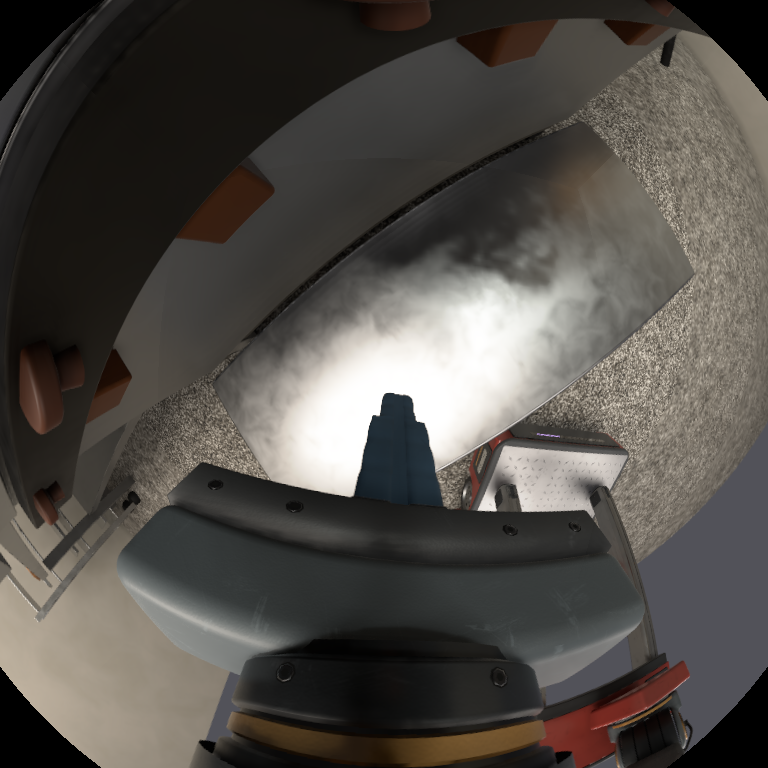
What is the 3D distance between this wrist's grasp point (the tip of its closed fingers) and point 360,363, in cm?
34.9

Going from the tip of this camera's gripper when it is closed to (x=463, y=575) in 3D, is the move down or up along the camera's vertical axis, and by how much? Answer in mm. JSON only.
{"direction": "down", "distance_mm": 24}

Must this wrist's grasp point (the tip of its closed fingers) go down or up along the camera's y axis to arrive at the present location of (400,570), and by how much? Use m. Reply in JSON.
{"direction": "down", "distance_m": 0.021}

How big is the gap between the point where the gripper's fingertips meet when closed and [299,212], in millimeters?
248

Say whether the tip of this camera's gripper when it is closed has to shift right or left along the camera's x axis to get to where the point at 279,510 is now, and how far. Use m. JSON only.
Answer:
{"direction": "left", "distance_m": 0.035}

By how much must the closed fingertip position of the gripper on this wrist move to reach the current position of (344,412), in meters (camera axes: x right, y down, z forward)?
(-0.087, 0.039, 0.360)

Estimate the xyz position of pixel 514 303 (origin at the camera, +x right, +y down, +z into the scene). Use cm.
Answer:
(23.7, -14.6, 47.2)

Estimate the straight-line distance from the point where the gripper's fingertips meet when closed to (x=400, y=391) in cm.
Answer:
33.1

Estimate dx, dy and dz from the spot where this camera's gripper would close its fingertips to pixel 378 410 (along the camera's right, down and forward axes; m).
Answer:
(-0.019, 0.033, 0.344)

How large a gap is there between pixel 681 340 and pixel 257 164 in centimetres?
143.2

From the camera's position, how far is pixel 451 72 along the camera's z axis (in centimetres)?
14.0

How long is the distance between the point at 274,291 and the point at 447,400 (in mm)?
386

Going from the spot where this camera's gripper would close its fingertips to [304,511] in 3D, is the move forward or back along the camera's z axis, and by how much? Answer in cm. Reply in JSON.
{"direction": "back", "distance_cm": 14.1}

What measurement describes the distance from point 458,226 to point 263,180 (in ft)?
1.44

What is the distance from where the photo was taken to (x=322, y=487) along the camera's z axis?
60.3 cm

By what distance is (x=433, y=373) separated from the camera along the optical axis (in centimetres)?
52.0

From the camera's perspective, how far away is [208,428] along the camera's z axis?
37.72 inches

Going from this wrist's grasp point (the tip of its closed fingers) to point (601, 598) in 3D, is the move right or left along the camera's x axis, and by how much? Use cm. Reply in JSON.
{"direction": "right", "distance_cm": 4.2}

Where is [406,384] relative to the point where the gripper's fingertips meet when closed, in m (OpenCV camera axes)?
(0.033, -0.017, 0.326)

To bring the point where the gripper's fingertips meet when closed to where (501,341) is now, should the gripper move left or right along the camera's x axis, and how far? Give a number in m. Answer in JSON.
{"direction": "right", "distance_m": 0.204}
